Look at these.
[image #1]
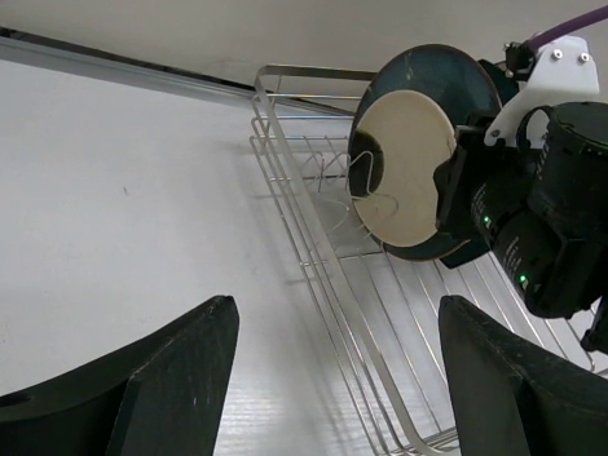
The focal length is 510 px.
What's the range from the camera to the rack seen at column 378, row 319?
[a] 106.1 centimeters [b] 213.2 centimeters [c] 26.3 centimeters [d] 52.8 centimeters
[d] 52.8 centimeters
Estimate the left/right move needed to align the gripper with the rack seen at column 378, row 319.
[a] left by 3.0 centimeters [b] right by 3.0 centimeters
[b] right by 3.0 centimeters
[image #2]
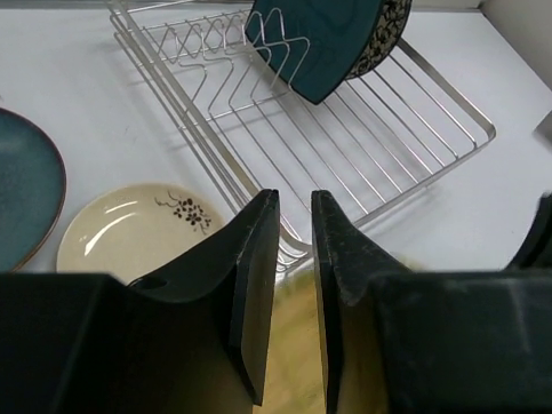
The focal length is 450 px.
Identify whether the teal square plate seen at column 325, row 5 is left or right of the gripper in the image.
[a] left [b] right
[b] right
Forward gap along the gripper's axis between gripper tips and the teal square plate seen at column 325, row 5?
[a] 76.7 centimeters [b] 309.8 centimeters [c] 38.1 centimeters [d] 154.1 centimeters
[c] 38.1 centimeters
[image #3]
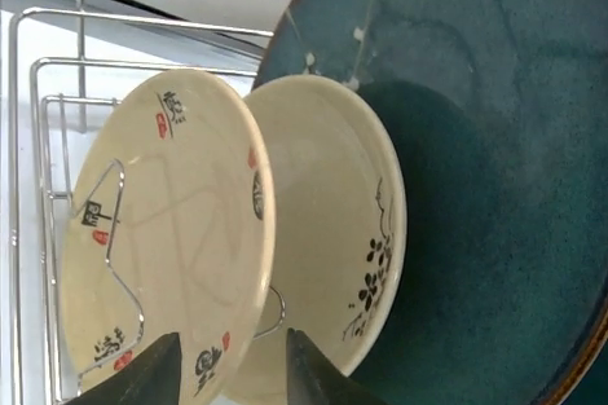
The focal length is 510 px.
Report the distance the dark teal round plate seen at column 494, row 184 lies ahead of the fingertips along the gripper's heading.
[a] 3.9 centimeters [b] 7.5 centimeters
[a] 3.9 centimeters
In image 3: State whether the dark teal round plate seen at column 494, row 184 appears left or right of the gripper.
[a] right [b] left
[a] right
